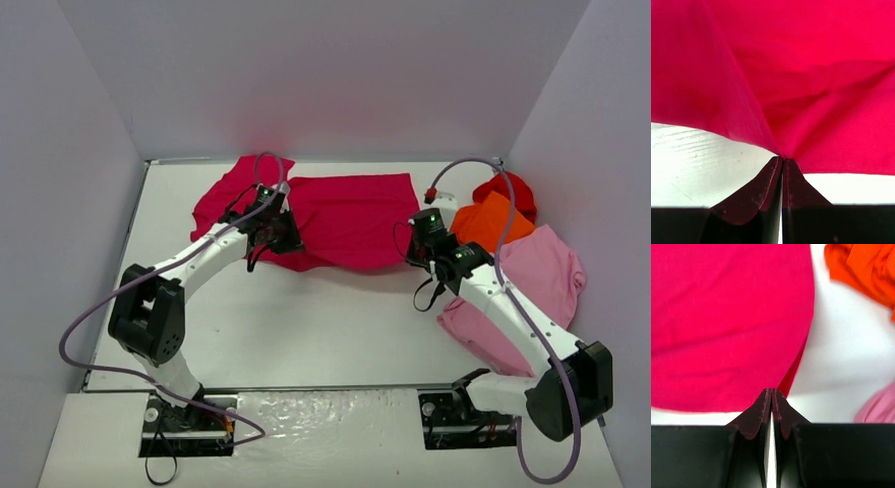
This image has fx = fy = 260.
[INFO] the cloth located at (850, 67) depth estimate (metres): 0.27
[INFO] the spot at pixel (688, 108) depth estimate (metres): 0.22
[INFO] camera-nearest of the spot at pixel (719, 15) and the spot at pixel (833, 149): spot at pixel (719, 15)
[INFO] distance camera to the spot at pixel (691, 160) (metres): 0.23
